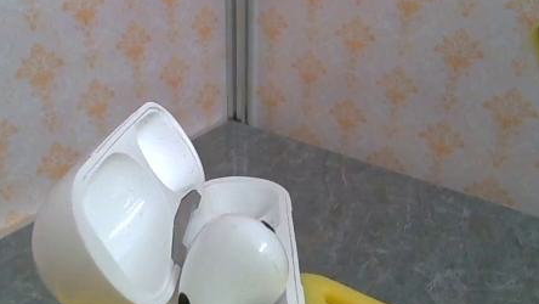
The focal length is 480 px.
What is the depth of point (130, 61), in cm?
65.2
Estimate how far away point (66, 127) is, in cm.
59.8
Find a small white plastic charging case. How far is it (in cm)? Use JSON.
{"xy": [105, 253], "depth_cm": 5.9}
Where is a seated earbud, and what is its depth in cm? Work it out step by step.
Pixel: (237, 268)
Endpoints: (183, 267), (283, 292)
Size in pixels = √((283 − 183)² + (292 − 267)²) = 103 px
True size ≈ 1.5 cm
Depth = focal length × true size ÷ size in pixels = 480 × 1.5 ÷ 103 = 7.0 cm
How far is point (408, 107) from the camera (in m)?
0.663
